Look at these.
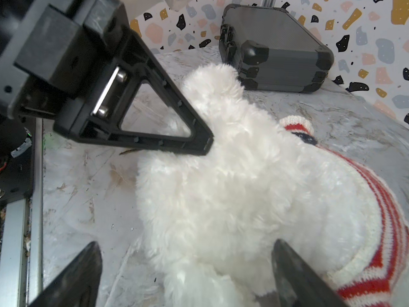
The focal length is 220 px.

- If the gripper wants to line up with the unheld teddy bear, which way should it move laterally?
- Right.
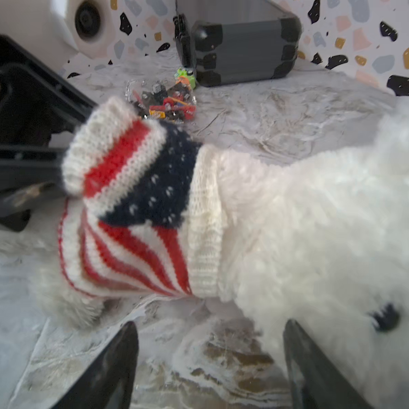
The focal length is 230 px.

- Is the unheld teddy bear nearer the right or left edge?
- Right.
